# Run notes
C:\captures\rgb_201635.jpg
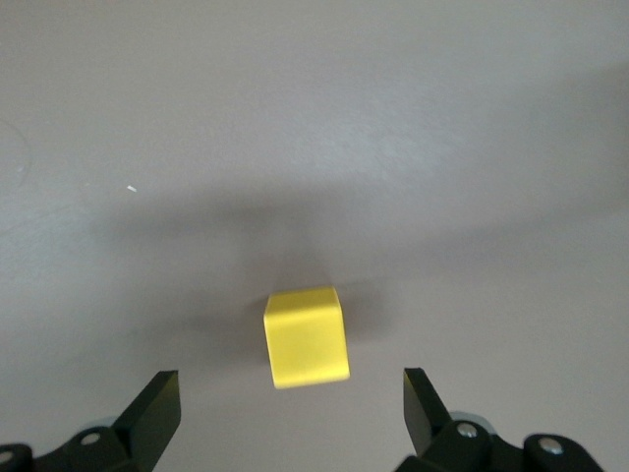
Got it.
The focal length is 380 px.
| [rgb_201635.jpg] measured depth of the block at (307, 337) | 10 inches |
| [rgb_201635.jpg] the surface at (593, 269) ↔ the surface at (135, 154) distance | 14 inches |
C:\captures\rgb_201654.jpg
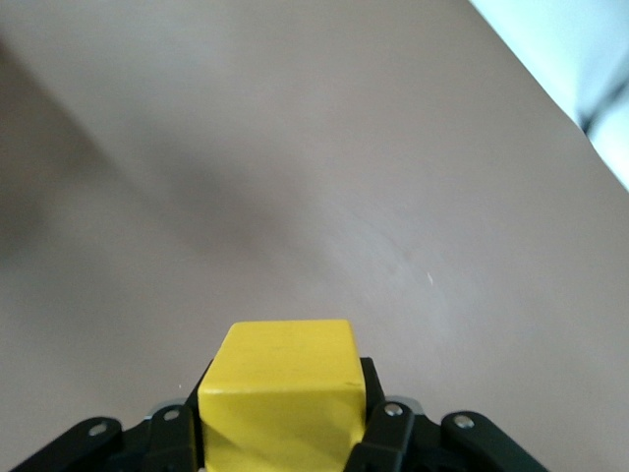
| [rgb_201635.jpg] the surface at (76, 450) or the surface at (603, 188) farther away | the surface at (603, 188) |
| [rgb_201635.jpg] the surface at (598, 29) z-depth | 10 inches |
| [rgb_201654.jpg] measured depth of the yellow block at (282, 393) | 4 inches |
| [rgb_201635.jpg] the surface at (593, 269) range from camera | 11 inches |
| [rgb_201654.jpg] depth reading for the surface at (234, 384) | 4 inches |
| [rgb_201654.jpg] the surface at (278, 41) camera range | 14 inches |
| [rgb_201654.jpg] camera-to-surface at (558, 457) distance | 16 inches |
